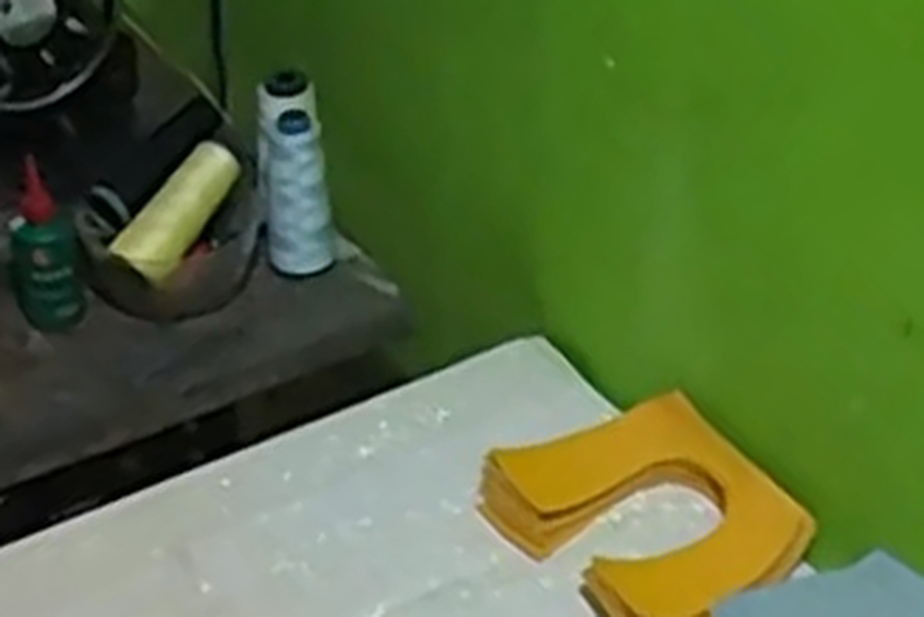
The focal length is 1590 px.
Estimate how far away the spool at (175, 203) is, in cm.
107.4
